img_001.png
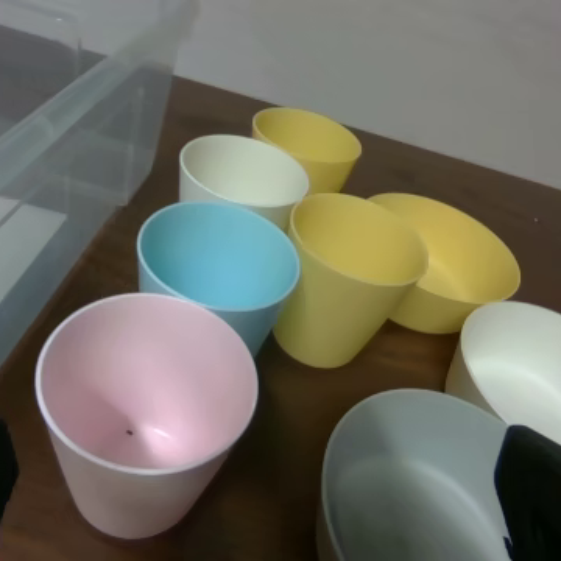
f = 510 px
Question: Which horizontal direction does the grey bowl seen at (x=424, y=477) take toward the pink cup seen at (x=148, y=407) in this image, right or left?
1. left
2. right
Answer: 1

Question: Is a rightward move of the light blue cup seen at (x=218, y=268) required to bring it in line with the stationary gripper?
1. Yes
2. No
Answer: 1

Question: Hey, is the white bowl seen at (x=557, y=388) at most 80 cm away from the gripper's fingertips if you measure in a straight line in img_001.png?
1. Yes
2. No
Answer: 1

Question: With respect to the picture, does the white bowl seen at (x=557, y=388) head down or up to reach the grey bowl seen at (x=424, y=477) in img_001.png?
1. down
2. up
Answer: 1

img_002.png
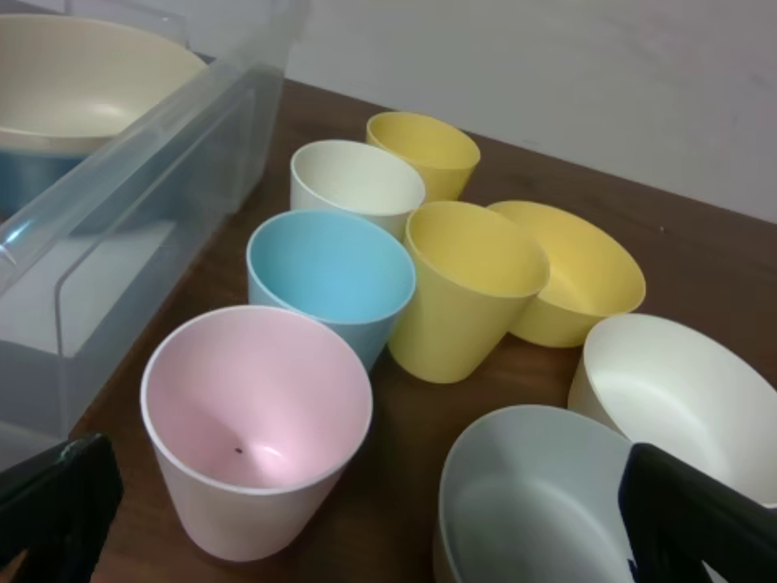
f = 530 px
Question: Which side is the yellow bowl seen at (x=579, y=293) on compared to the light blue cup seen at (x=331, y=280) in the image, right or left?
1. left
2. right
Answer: 2

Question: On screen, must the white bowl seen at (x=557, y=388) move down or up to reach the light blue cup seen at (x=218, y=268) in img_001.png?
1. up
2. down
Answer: 1

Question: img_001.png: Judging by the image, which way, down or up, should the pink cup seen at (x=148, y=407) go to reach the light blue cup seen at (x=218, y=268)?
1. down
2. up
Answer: 2

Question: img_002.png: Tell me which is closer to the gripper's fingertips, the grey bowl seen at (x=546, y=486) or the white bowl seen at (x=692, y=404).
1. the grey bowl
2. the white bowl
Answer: 1

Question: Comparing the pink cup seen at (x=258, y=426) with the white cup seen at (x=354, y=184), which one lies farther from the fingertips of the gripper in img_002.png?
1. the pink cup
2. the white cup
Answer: 2

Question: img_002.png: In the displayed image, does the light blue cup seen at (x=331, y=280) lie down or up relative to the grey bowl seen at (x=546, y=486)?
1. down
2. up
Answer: 2

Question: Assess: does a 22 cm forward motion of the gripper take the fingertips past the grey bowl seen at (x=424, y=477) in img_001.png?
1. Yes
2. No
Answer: 1

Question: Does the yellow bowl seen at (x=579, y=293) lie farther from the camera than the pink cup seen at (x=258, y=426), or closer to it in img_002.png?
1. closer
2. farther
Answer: 2

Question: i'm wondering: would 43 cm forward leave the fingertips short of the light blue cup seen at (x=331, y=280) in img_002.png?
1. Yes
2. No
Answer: 2

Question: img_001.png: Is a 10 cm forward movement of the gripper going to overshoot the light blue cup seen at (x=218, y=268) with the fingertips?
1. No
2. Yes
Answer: 1

